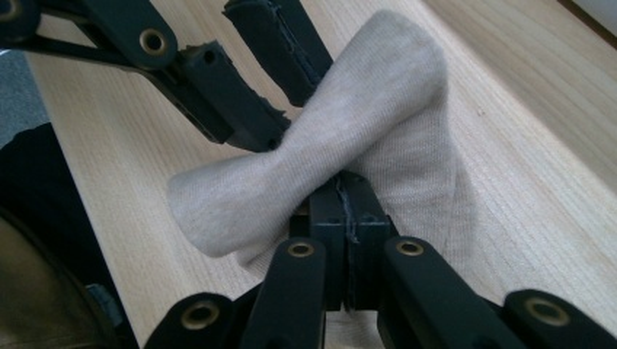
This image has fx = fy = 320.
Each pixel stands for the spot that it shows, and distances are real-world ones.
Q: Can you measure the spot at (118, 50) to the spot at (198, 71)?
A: 17 millimeters.
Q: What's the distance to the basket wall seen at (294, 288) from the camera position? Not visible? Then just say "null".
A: null
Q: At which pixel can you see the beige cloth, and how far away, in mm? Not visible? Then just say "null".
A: (320, 167), 79 millimeters
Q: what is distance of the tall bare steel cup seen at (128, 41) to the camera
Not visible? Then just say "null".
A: null
